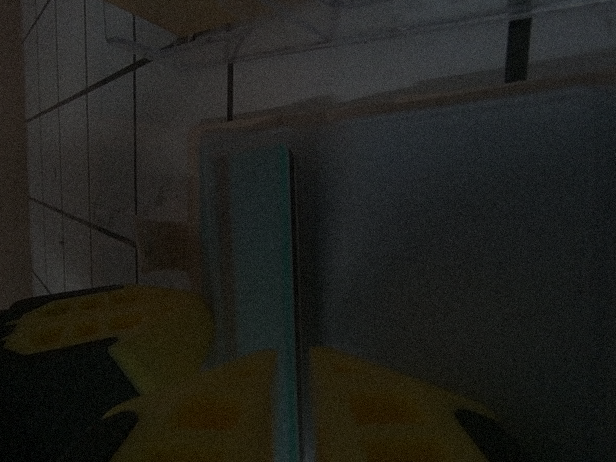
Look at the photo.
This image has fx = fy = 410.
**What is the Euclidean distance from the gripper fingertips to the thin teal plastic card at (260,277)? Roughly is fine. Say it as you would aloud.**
Four centimetres.

